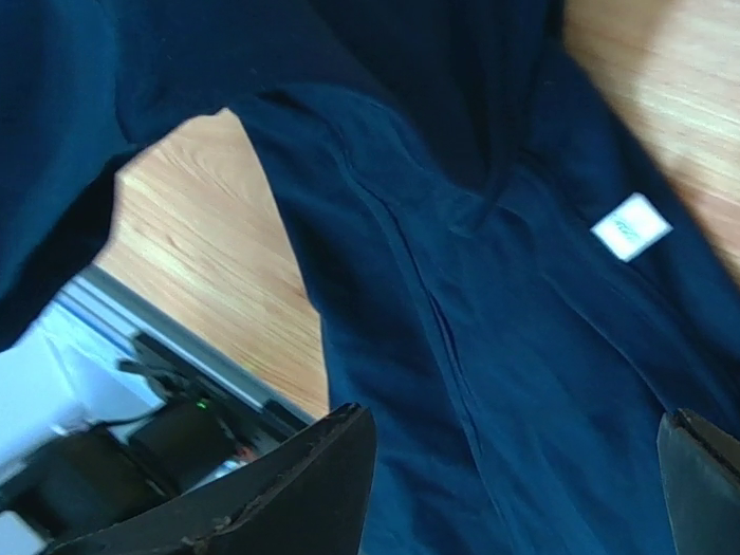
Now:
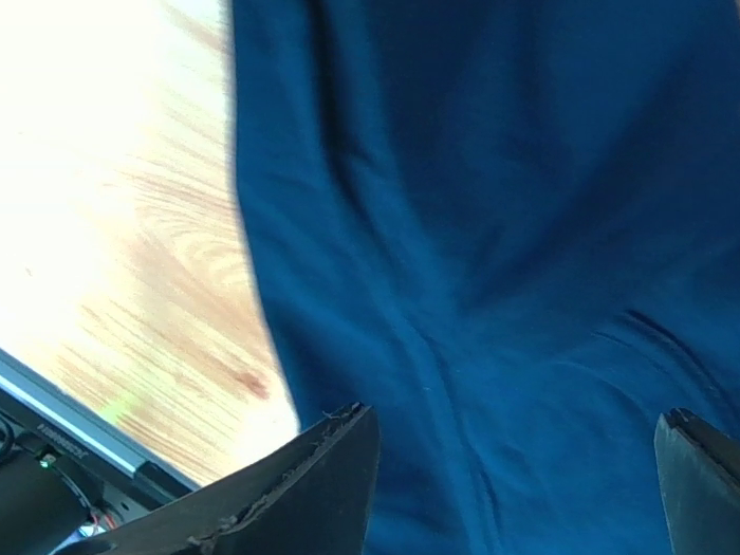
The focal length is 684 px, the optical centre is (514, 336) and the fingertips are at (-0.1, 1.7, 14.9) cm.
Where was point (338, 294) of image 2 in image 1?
[321, 181]
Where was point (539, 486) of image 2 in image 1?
[473, 312]
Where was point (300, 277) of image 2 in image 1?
[297, 175]
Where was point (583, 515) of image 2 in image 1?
[499, 325]
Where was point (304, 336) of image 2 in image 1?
[310, 224]
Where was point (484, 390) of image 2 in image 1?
[424, 236]
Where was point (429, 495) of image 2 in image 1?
[410, 343]
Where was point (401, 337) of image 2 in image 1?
[369, 208]
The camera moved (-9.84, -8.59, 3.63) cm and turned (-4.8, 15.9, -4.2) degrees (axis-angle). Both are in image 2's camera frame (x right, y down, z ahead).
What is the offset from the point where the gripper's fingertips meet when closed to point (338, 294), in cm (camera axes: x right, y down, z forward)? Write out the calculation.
Same point in image 1: (321, 181)
Lens distortion: small
With the camera's turn undone = (321, 181) rotated by (4.8, -15.9, 4.2) degrees = (101, 71)
Disparity in x = 101 - 338 = -237 px
Pixels from centre = 101 - 514 = -413 px
Depth = (focal length * move right - pixels from centre * move ahead) / disparity = (684 * (-9.84) - (-413) * 3.63) / (-237) = (-6730.56 - (-1499.19)) / (-237) = -5231.37 / (-237) = 22.1 cm
Right of the camera = (x - centre x) * depth / focal length = (338 - 514) * 22.1 / 684 = -5.7 cm
Down from the camera = (y - centre y) * depth / focal length = (294 - 336) * 22.1 / 684 = -1.4 cm
Offset = (right, down, depth) - fingertips = (-5.7, -1.4, 22.1) - (-0.1, 1.7, 14.9) = (-5.6, -3.1, 7.2) cm
Between the fingers? no
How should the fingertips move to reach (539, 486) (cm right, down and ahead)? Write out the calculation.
Same point in image 1: (473, 312)
Lens distortion: small
With the camera's turn undone = (473, 312) rotated by (4.8, -15.9, 4.2) degrees = (277, 240)
Disparity in x = 277 - 539 = -262 px
Pixels from centre = 277 - 514 = -237 px
Depth = (focal length * move right - pixels from centre * move ahead) / disparity = (684 * (-9.84) - (-237) * 3.63) / (-262) = (-6730.56 - (-860.31)) / (-262) = -5870.25 / (-262) = 22.4 cm
Right of the camera = (x - centre x) * depth / focal length = (539 - 514) * 22.4 / 684 = 0.8 cm
Down from the camera = (y - centre y) * depth / focal length = (486 - 336) * 22.4 / 684 = 4.9 cm
Offset = (right, down, depth) - fingertips = (0.8, 4.9, 22.4) - (-0.1, 1.7, 14.9) = (0.9, 3.2, 7.5) cm
Between the fingers? no
